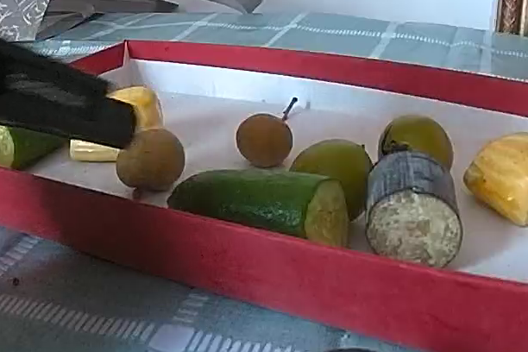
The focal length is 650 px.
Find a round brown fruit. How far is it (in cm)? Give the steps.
Location: (151, 163)
Opposite edges: (116, 159), (185, 159)
Span in pixels = 185 - 116 = 69 px
Real span ≈ 3.1 cm
Depth = focal length * real span / span in pixels = 650 * 3.1 / 69 = 29.2 cm
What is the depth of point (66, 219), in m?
0.233
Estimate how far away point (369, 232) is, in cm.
23.2
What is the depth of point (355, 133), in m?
0.341
